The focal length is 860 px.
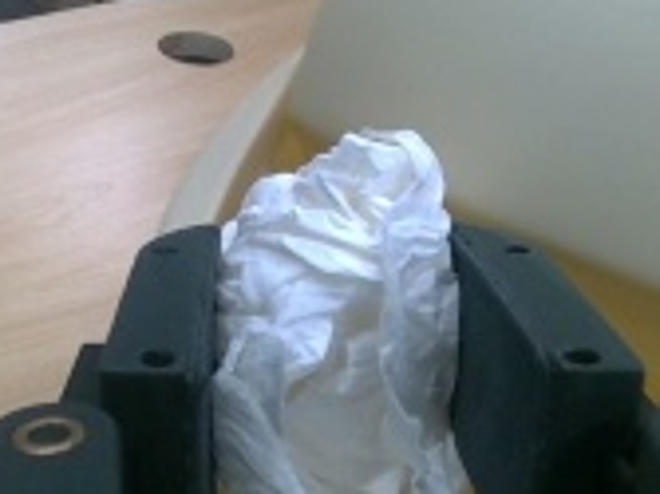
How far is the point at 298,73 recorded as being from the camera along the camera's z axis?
136mm

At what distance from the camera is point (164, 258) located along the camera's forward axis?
0.307 ft

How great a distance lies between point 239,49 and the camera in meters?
0.550

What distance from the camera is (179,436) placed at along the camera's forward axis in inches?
2.85

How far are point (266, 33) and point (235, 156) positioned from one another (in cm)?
45.7

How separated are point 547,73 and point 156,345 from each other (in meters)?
0.065

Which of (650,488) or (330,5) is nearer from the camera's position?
(650,488)

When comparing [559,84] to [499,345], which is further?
[559,84]

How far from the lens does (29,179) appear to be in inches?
15.53

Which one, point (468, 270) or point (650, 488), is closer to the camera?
point (650, 488)

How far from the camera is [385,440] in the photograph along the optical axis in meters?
0.092

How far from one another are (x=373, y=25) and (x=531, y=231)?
4.4 centimetres

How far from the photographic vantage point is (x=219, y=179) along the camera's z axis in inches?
5.28

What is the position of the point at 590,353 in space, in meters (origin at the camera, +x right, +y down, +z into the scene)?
(0.022, 0.009, 0.076)

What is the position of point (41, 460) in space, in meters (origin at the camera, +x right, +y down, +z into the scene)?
(-0.022, 0.016, 0.064)

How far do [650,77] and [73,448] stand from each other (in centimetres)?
8.1

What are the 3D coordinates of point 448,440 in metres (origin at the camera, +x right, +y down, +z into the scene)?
(0.013, 0.021, 0.097)

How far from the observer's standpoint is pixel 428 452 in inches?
3.75

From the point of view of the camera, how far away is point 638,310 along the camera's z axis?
0.115 metres

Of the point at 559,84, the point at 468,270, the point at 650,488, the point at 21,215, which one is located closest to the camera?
the point at 650,488

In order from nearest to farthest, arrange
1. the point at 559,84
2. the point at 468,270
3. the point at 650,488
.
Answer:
the point at 650,488, the point at 468,270, the point at 559,84

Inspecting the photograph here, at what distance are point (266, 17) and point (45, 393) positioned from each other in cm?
37.6

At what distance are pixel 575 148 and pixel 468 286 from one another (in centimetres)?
3.1
